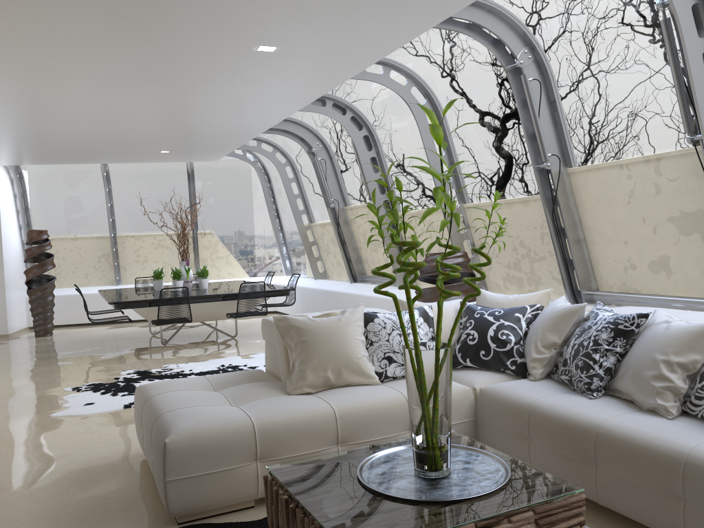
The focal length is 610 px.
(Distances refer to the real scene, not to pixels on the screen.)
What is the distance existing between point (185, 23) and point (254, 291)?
4395 mm

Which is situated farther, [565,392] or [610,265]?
[610,265]

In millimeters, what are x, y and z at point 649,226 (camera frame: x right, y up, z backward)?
(2305, 290, -4726)

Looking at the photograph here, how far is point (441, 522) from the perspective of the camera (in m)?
2.04

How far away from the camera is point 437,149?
6911mm

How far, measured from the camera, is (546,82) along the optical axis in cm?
518

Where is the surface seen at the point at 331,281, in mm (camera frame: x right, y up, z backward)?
(-344, -298, -10349)

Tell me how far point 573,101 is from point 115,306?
230 inches

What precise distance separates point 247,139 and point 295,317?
536cm

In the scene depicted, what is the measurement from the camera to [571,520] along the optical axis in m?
2.22

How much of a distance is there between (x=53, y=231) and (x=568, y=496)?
1158 centimetres

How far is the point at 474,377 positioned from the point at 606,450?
1134 millimetres

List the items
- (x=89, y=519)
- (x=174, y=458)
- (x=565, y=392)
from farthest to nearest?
1. (x=565, y=392)
2. (x=89, y=519)
3. (x=174, y=458)

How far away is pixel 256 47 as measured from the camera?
4679mm

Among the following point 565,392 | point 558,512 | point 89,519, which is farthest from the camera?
point 565,392

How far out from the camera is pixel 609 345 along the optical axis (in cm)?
331

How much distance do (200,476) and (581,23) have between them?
4127 mm

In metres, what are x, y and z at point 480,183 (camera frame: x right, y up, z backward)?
(1.36, 0.85, -6.45)

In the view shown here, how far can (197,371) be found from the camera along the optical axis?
6793 millimetres

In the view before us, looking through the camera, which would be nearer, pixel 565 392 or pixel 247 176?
pixel 565 392

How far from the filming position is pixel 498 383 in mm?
3685

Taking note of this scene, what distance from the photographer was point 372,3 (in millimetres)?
3928

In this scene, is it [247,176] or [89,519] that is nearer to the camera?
[89,519]
